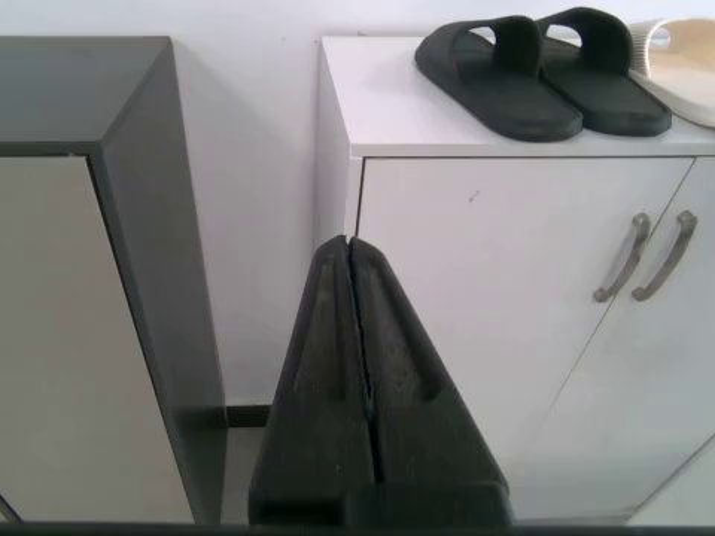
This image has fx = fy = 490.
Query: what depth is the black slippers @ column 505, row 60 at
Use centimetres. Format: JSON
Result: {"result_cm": 37.8}
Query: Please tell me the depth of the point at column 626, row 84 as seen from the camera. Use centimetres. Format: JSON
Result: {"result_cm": 37.2}
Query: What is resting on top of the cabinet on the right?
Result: Slippers
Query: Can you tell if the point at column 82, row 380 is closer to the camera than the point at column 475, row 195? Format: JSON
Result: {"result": false}
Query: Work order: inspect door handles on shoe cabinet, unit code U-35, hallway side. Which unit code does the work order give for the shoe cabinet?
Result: U-35
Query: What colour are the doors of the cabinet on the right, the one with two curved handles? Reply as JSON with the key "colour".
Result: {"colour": "white"}
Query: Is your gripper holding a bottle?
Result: No, your gripper isn't holding a bottle.
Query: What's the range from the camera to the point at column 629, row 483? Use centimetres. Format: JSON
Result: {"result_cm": 71.5}
